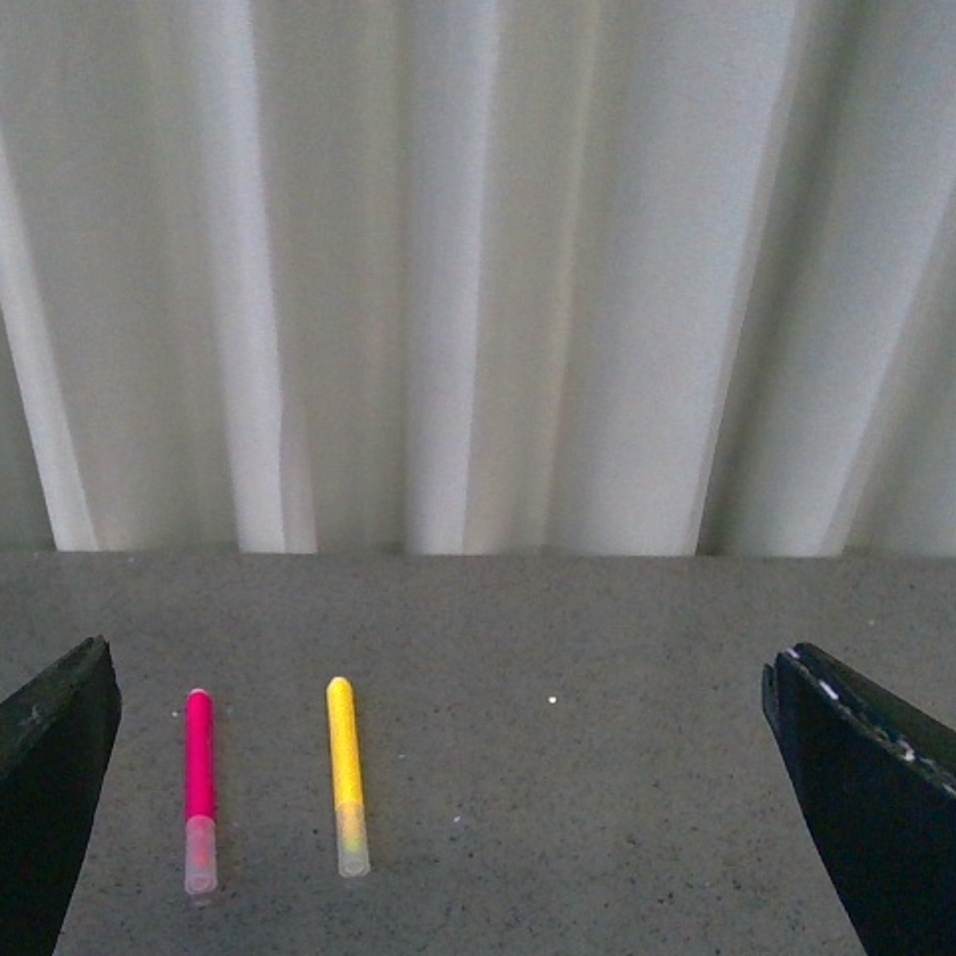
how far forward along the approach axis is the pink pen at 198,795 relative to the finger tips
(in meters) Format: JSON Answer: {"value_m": 0.211}
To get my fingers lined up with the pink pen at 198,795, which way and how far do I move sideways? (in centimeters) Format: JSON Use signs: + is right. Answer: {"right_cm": -9.9}
